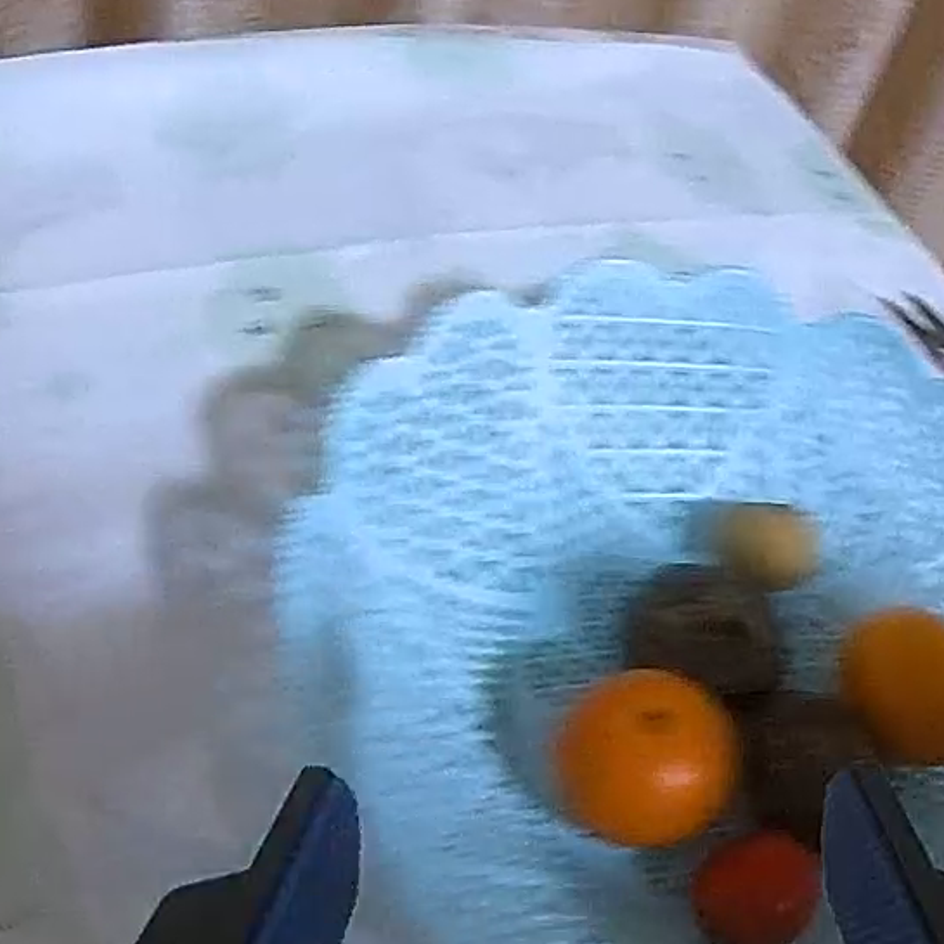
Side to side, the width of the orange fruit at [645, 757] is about 3.9 cm.
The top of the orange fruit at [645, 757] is 3.7 cm above the table.
